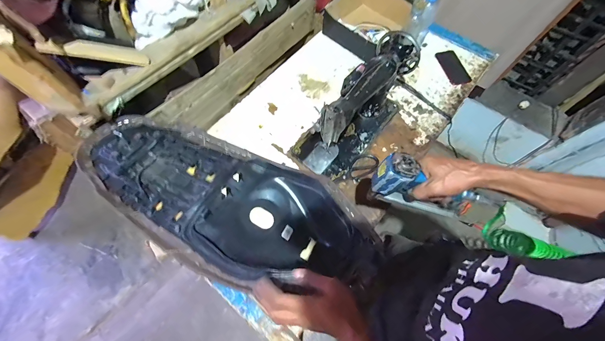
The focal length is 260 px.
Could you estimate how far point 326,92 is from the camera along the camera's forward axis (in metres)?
0.87

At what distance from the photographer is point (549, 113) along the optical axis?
127.2 cm

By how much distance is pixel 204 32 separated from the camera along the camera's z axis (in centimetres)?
82.8

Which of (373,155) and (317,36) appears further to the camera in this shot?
(317,36)

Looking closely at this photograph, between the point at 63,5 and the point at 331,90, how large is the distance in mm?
695

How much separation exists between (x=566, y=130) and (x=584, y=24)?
0.59 meters

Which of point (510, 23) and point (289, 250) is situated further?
point (510, 23)

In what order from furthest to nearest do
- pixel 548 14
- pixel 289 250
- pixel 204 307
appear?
1. pixel 548 14
2. pixel 204 307
3. pixel 289 250

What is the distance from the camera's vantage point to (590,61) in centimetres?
134.8

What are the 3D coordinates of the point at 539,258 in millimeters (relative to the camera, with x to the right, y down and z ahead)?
(241, 90, 263)

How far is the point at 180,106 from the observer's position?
0.87 metres

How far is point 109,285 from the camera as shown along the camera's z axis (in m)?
1.38

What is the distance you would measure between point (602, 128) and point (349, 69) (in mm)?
1107

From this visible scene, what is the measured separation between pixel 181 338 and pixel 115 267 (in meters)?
0.58

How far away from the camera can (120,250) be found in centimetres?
145.4

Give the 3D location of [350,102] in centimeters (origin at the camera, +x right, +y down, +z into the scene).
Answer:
(12.4, -17.3, 66.4)

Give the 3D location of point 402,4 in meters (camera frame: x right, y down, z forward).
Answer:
(0.371, -0.612, 0.955)

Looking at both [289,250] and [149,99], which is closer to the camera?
[289,250]

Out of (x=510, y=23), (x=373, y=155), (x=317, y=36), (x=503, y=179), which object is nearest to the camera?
(x=503, y=179)

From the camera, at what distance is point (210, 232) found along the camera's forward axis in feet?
1.85

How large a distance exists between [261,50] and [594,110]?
4.553 ft

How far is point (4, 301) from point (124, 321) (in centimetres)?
74.7

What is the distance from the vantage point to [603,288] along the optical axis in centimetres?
19.4
